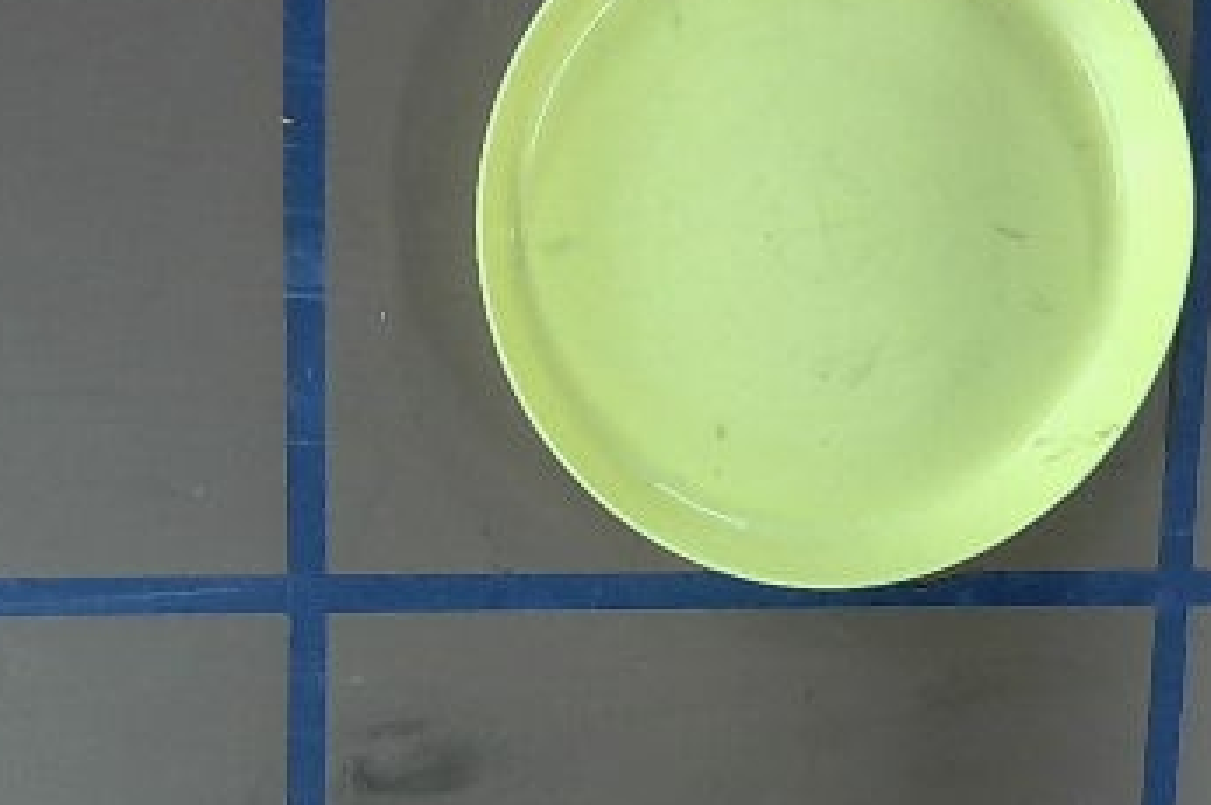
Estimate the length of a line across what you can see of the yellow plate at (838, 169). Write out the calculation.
True size ≈ 18.6 cm
Edge pixels: (477, 215), (1188, 215)
Size in pixels = 1188 − 477 = 711 px
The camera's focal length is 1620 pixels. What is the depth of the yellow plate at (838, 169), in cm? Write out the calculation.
Depth = focal length × true size / size in pixels = 1620 × 18.6 / 711 = 42.4 cm
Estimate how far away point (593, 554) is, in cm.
42.9
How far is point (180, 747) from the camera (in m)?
0.422
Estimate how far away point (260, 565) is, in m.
0.418
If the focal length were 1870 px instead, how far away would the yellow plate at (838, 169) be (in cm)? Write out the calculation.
Depth = focal length × true size / size in pixels = 1870 × 18.6 / 711 = 48.9 cm
